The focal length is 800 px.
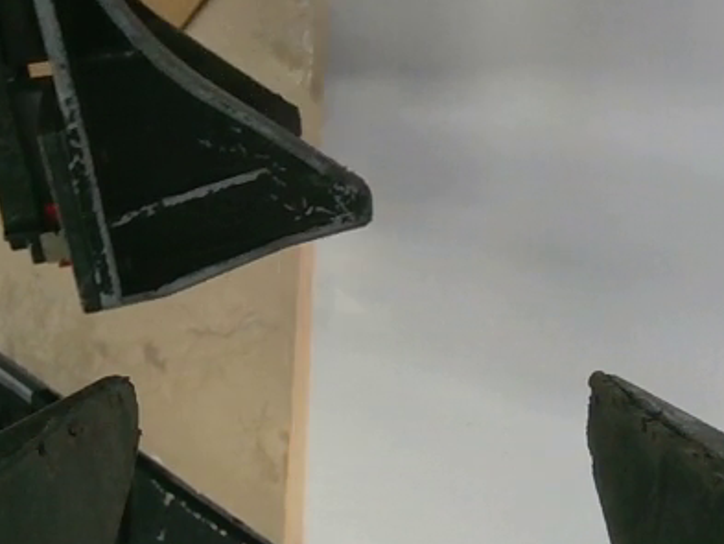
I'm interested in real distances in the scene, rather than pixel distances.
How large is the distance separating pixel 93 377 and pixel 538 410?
0.335 meters

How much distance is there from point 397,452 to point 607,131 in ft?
0.581

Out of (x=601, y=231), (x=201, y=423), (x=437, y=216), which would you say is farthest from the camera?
(x=201, y=423)

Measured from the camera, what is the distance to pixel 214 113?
0.205 meters

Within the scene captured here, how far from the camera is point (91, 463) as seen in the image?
0.406 ft

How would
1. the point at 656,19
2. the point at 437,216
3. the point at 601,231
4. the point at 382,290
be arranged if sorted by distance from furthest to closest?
1. the point at 382,290
2. the point at 437,216
3. the point at 601,231
4. the point at 656,19

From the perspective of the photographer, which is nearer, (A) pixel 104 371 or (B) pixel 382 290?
(B) pixel 382 290

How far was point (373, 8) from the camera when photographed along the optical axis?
0.336m

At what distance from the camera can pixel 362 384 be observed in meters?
0.380

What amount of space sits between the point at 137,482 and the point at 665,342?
1.240 feet

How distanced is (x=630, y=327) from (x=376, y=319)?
0.120m

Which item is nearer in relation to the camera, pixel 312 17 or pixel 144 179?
pixel 144 179

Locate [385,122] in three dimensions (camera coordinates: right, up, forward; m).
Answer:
(0.010, 0.064, 0.342)

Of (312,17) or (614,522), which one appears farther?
(312,17)

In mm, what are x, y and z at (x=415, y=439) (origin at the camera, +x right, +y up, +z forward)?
(24, -76, 364)

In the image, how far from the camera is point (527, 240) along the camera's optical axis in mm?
309

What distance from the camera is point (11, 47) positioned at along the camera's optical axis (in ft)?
0.613

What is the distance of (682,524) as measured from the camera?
10.4 centimetres

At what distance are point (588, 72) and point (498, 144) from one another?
0.045 metres

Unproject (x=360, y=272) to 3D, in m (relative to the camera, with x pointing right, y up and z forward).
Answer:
(-0.001, 0.000, 0.368)

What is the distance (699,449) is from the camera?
0.336ft

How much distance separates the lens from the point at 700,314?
0.271m

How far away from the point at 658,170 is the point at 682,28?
0.047 meters
